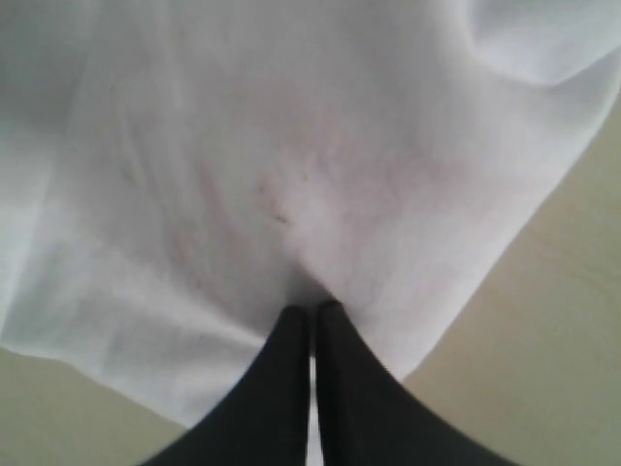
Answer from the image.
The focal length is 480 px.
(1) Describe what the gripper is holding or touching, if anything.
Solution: The dark gripper tips appear to be touching or pinching the white cloth.
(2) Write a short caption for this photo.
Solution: Dark gripper at a crumpled white cloth
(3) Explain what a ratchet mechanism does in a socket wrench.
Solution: It lets the handle swing back freely while turning the fastener in only one direction.
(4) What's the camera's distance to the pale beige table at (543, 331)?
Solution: 143 millimetres.
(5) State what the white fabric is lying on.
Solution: a pale beige surface
